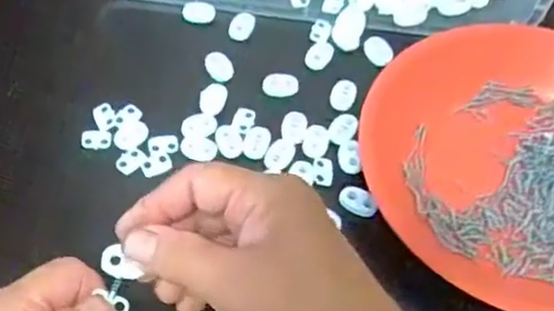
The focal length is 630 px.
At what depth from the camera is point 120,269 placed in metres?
0.27

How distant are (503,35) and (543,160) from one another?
0.269ft

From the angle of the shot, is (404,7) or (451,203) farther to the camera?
(404,7)

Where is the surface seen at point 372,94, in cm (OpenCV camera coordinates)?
(5.4, -3.5, 40.5)

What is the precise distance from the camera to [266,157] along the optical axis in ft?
1.30

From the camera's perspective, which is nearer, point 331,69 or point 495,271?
point 495,271

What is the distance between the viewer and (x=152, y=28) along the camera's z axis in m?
0.45

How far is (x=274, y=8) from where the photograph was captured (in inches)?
18.08

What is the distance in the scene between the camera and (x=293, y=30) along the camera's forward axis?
45.6cm

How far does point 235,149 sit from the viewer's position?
0.40 metres

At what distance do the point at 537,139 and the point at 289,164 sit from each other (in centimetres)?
15.3

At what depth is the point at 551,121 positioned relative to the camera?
439mm

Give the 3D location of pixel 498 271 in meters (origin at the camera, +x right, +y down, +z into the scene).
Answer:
(0.120, 0.066, 0.377)

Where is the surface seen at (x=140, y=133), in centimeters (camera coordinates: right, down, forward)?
(-8.7, -1.4, 39.4)

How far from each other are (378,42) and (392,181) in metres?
0.11

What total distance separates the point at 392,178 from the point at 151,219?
0.569 ft

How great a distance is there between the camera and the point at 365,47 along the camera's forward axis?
0.46 metres

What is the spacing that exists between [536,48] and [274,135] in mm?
174

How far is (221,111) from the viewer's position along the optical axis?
1.348 feet

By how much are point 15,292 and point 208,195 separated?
0.09 meters

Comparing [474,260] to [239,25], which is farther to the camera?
[239,25]
